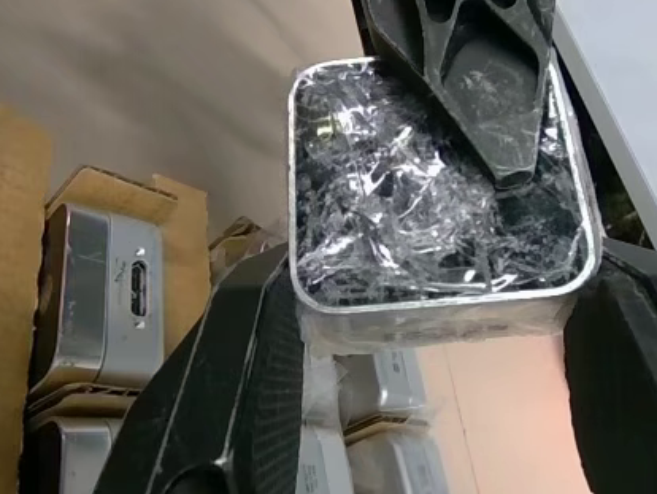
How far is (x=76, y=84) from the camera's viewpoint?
0.714 feet

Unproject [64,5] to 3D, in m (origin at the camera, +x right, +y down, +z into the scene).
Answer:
(-0.097, -0.089, 0.230)

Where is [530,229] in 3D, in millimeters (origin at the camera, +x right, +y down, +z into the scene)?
(27, -2, 82)

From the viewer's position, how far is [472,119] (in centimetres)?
8.6

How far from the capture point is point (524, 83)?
86 millimetres

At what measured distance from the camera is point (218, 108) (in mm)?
265

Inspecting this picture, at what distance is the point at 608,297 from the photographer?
0.073 metres

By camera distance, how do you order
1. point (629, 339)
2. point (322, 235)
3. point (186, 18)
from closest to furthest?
point (629, 339), point (322, 235), point (186, 18)

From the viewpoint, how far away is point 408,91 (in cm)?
9.1

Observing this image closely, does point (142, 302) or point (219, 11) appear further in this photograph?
point (219, 11)

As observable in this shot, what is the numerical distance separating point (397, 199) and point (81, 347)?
0.076 metres

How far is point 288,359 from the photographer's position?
8.3cm

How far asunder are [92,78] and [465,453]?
8.63 inches

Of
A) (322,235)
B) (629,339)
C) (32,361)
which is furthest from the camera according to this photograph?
(32,361)

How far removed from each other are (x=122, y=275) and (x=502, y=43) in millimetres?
96

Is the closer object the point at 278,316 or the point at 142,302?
the point at 278,316

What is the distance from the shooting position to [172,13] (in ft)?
0.894

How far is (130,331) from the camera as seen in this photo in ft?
0.451

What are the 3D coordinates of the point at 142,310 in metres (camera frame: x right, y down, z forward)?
(-0.041, 0.014, 0.142)

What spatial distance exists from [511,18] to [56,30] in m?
0.188

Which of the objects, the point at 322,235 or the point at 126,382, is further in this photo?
the point at 126,382

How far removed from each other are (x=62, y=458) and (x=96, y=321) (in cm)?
2.8

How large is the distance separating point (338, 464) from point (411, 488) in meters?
0.033
